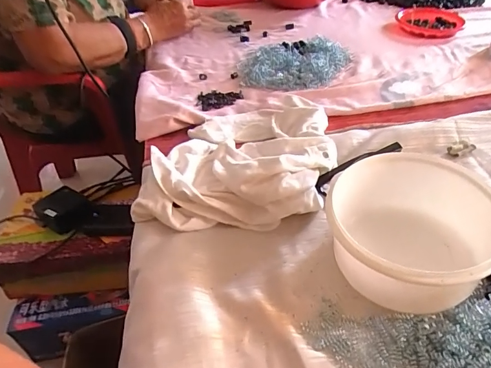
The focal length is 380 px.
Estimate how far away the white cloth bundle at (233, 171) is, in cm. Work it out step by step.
Edge pixels: (131, 208), (337, 149)
Physical size ≈ 29.0 cm
Apparent size = sqrt((337 - 131)^2 + (208 - 149)^2) = 214 px
Distance from the camera = focal length * physical size / apparent size = 380 * 29.0 / 214 = 51.5 cm
